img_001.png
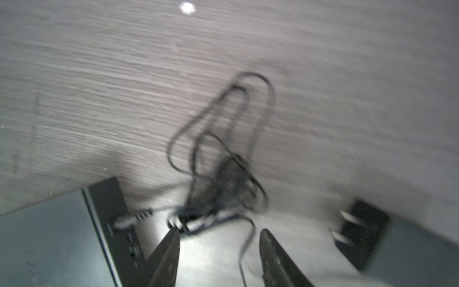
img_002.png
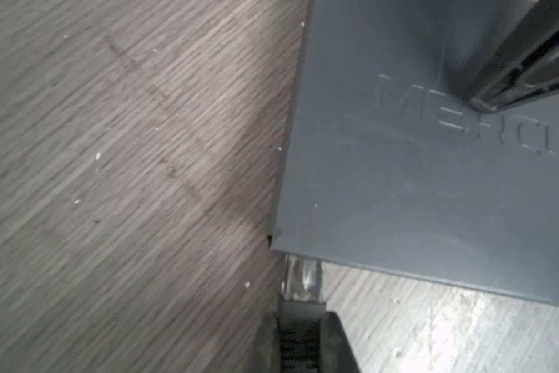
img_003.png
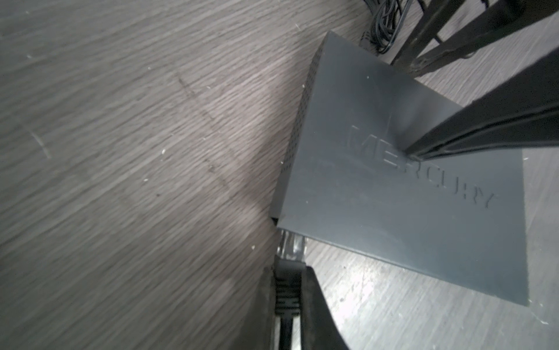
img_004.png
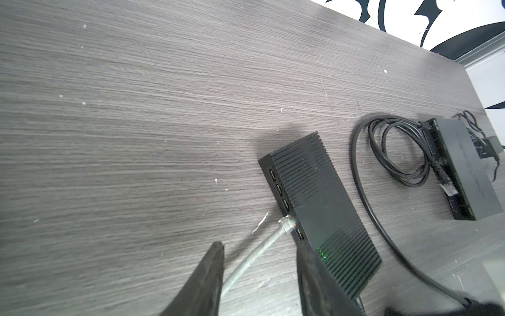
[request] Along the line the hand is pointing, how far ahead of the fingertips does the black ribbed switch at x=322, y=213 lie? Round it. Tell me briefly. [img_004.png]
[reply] Around 6 cm forward.
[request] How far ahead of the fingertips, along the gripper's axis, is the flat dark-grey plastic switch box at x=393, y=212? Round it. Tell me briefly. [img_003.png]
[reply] 2 cm or so.
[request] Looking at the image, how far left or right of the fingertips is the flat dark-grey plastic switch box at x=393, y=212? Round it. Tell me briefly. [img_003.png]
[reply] It's 6 cm right.
